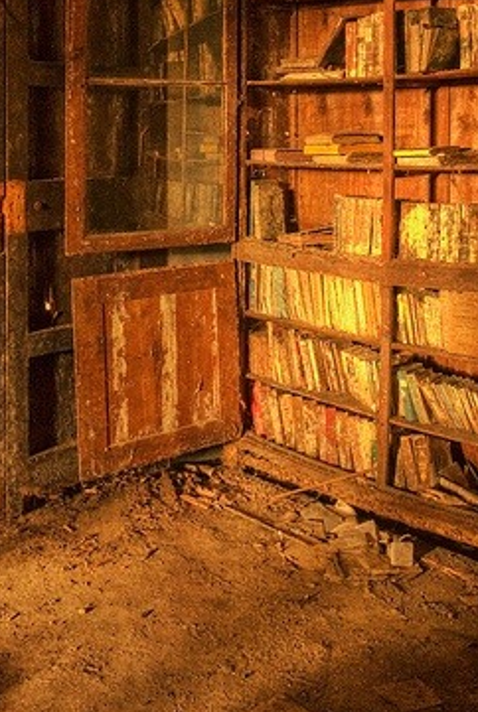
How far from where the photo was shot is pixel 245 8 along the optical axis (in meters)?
4.81

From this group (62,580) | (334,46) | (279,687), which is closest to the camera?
(279,687)

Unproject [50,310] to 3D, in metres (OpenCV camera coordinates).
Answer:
(-0.96, -0.23, 4.60)

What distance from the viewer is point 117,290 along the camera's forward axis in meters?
4.44

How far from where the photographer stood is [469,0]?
444 cm

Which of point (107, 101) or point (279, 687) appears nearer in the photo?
point (279, 687)

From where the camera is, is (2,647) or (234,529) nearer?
(2,647)

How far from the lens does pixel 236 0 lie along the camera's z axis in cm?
470

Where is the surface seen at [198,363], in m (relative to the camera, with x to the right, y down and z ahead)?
(-0.22, 0.04, 4.87)

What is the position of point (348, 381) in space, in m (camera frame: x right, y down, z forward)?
(0.55, 0.13, 4.72)

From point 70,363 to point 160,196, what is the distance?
1039mm

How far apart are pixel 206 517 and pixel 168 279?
122 centimetres

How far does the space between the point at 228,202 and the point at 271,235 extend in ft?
0.98

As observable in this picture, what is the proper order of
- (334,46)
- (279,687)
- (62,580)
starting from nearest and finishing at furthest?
(279,687)
(62,580)
(334,46)

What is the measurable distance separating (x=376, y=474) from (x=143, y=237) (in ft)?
5.38

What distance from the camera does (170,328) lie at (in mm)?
4713

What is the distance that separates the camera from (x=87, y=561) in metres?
4.16

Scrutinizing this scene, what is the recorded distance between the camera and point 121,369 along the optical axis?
4.50 meters

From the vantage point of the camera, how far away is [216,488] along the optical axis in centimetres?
498

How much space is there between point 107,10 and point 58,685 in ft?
10.5

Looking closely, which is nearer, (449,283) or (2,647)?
(2,647)

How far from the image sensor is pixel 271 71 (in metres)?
4.96

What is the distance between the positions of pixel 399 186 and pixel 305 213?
0.79 meters
